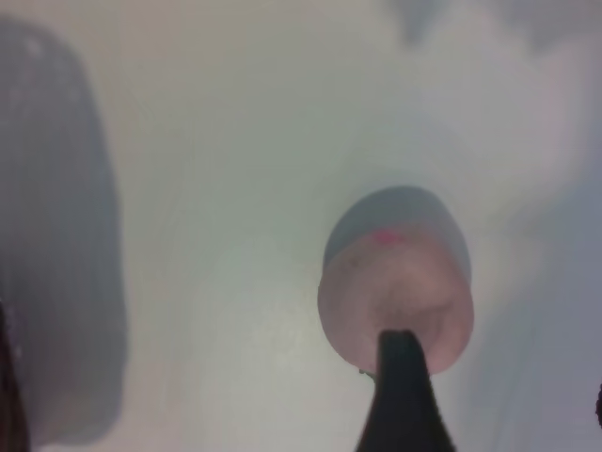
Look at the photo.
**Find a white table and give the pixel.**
217,169

